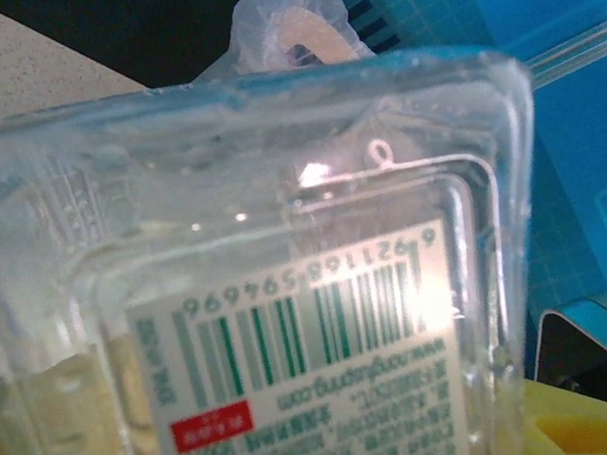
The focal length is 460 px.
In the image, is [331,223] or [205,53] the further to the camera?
[205,53]

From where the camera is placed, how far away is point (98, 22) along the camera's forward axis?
50.1 centimetres

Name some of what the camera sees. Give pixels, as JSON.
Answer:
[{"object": "clear square-sided plastic bottle", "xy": [277, 227]}]

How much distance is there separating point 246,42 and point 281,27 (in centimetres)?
3.0

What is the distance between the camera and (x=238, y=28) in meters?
0.244

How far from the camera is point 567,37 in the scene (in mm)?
698

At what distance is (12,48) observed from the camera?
0.460 metres

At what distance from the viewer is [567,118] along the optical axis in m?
0.713

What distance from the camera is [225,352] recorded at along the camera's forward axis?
0.148 feet

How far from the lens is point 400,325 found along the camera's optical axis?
52 millimetres

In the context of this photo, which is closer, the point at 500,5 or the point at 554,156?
the point at 500,5

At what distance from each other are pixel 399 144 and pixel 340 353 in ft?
0.082

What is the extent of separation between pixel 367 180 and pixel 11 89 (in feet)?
1.667

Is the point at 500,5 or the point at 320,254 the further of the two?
the point at 500,5

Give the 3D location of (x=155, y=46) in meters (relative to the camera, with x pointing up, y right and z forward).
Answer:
(0.222, -0.181, 0.552)

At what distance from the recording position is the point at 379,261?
0.051m

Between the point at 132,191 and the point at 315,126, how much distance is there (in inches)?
0.84

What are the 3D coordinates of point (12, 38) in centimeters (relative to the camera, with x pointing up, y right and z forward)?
(19.7, -30.3, 46.4)
